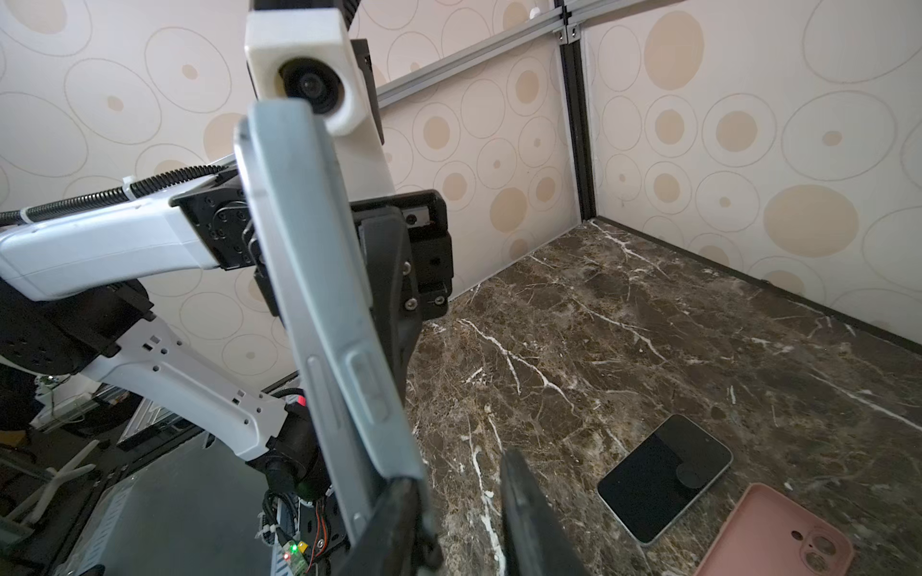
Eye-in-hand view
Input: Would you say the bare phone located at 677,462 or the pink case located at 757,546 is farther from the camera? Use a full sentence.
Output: When the bare phone located at 677,462 and the pink case located at 757,546 are compared by camera distance, the farther is the bare phone.
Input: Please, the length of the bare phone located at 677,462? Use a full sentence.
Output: The actual length of the bare phone located at 677,462 is close to 14.5 centimeters.
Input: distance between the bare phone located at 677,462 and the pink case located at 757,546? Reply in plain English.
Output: Straight-line distance, the bare phone located at 677,462 to the pink case located at 757,546: 8.5 centimeters.
